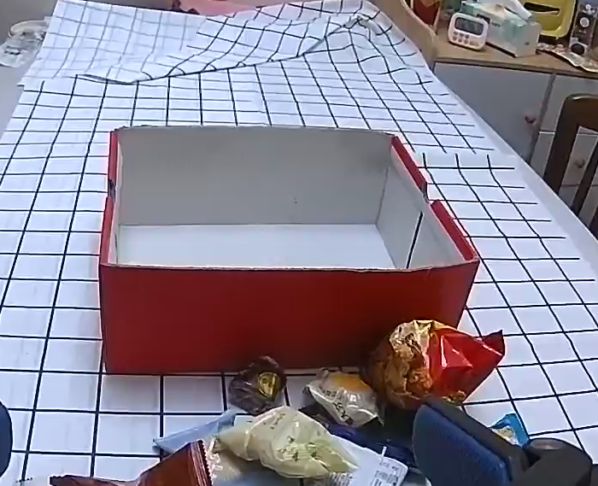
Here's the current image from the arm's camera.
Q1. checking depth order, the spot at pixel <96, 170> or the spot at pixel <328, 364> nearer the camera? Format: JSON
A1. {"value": "spot at pixel <328, 364>"}

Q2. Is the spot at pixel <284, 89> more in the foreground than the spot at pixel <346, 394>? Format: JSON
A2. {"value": false}

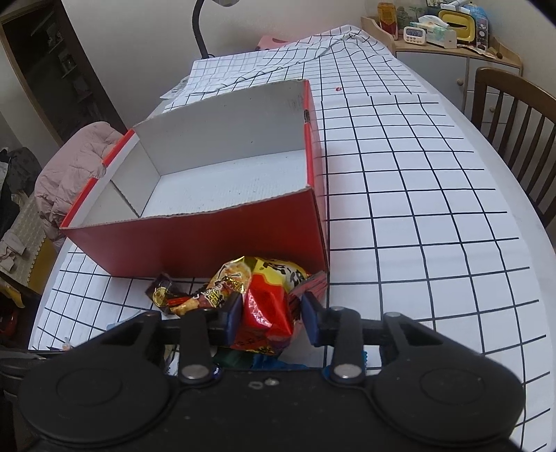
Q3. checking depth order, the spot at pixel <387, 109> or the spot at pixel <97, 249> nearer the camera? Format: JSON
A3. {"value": "spot at pixel <97, 249>"}

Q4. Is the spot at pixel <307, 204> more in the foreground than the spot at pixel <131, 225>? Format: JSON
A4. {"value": true}

